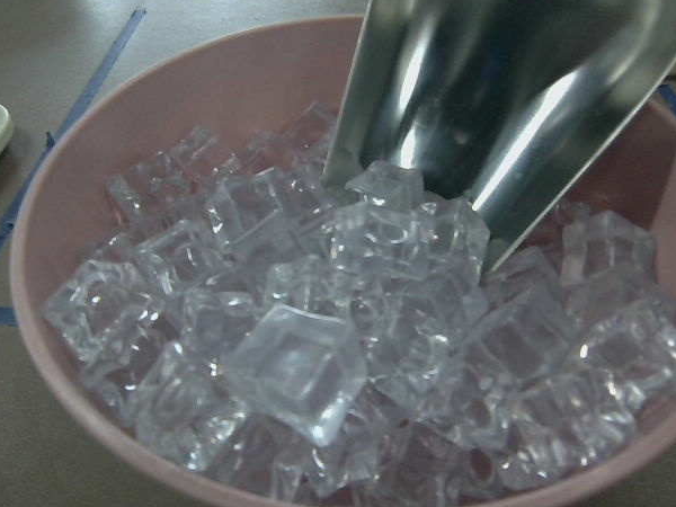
Prompt: Give a pixel on the scoop, and its distance along the optical axis in meters. Write "none" for anything that's not in the picture.
Response: 507,88, 0.183 m

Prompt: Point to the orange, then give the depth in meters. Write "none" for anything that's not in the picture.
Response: none

